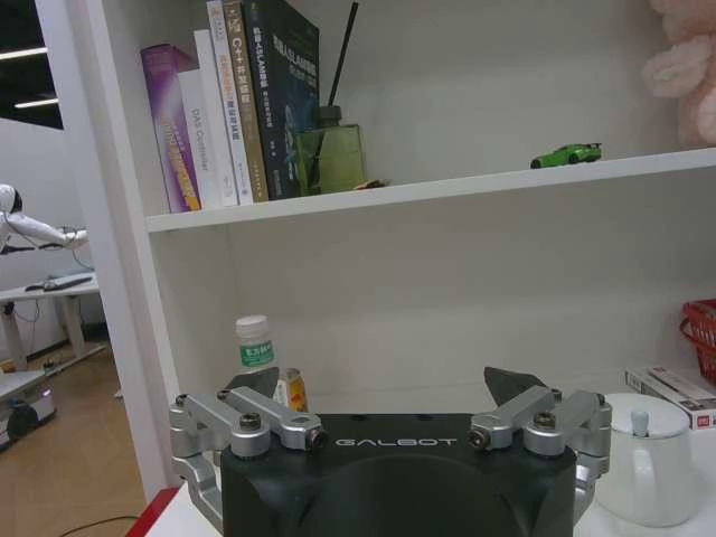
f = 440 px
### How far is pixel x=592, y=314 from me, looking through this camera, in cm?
72.1 cm

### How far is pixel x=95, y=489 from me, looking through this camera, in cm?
188.2 cm

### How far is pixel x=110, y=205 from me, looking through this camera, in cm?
76.9 cm

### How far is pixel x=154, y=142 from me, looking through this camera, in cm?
55.1 cm

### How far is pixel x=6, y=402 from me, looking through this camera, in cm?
237.9 cm

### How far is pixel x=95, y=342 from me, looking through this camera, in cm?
413.7 cm

